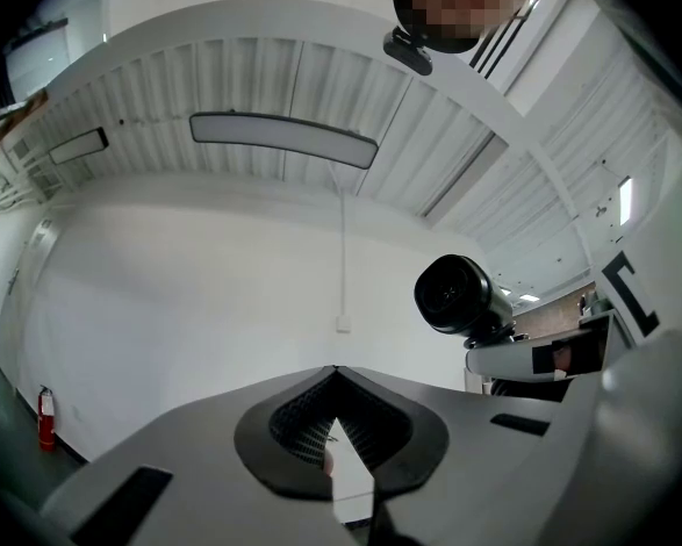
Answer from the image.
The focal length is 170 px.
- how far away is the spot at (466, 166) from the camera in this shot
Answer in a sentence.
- The camera depth at the spot at (466, 166) is 1.26 meters.
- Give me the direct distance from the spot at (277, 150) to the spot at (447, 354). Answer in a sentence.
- The actual distance between the spot at (277, 150) and the spot at (447, 354) is close to 2.09 meters.
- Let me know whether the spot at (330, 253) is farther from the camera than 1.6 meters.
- no
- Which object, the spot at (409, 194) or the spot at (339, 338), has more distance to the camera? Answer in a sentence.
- From the camera's viewpoint, the farther of the spot at (409, 194) and the spot at (339, 338) is the spot at (409, 194).
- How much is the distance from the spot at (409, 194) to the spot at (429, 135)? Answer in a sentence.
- In the real scene, the spot at (409, 194) and the spot at (429, 135) are separated by 0.60 meters, point to point.
